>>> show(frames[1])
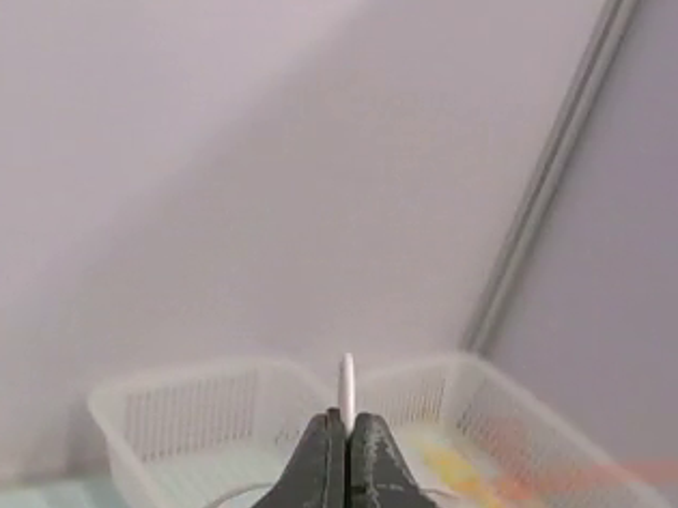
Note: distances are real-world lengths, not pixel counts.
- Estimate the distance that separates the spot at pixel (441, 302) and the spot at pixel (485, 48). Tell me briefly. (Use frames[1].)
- About 32.9 centimeters, straight-line.
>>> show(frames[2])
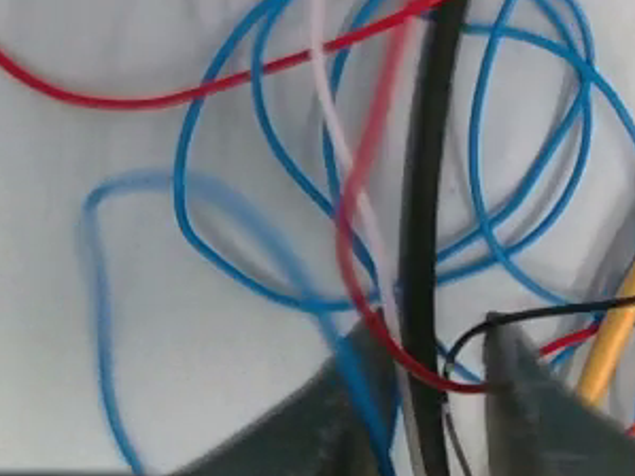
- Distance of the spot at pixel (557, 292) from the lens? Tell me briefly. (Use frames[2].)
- The depth is 17.3 centimeters.
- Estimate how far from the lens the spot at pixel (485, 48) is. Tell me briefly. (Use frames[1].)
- Depth: 89.9 centimeters.
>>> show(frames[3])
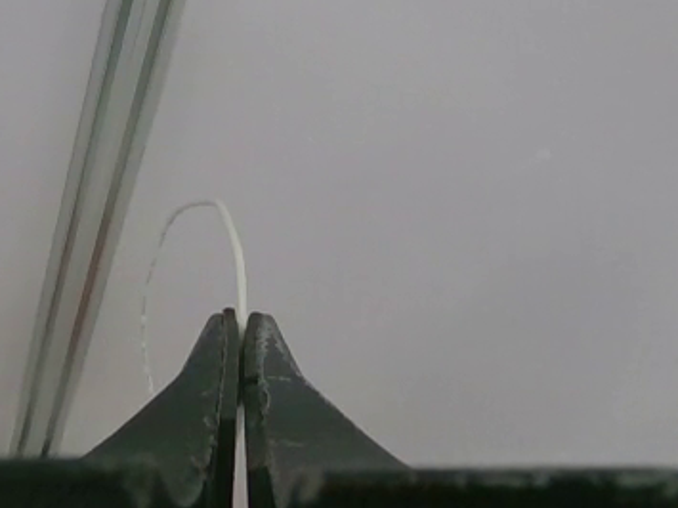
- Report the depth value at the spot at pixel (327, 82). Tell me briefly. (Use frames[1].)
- Roughly 81.3 centimeters.
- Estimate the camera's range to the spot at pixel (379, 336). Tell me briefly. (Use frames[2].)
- Roughly 13.1 centimeters from the viewpoint.
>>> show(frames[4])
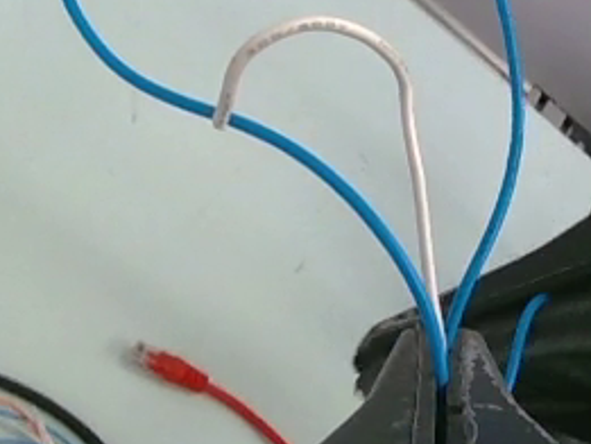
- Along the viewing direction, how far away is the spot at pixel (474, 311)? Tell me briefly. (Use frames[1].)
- Its depth is about 112.3 centimeters.
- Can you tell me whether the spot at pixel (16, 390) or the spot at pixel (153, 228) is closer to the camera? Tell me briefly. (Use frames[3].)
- It looks like the spot at pixel (153, 228) is nearer.
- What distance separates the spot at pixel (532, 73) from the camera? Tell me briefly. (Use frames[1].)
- Depth: 95.6 centimeters.
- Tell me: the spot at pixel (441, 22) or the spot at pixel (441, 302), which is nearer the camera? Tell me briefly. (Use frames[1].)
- The spot at pixel (441, 22) is closer to the camera.
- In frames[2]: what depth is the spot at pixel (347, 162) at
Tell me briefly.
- Close to 15.8 centimeters.
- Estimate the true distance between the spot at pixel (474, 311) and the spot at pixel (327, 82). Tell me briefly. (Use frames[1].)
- The distance is about 43.5 centimeters.
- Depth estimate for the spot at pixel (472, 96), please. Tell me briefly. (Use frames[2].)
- 15.8 centimeters.
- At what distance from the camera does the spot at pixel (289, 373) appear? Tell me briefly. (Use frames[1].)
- That's 94.9 centimeters.
